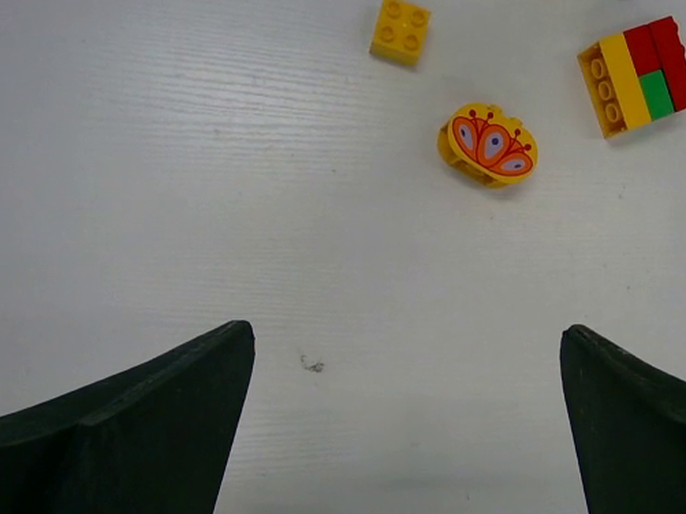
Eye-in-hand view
- Counting the small yellow brick @ (x=402, y=25) and the long yellow plastic brick @ (x=614, y=47), how many lie further left in the image than the long yellow plastic brick @ (x=614, y=47): none or one?
- one
- In standard image pixel coordinates, would the check x(the small yellow brick @ (x=402, y=25)) > x(the long yellow plastic brick @ (x=614, y=47)) pass?
- no
- With pixel columns counted from the left edge, is the centre column minus the green brick @ (x=653, y=86)'s column positive or negative?
- negative
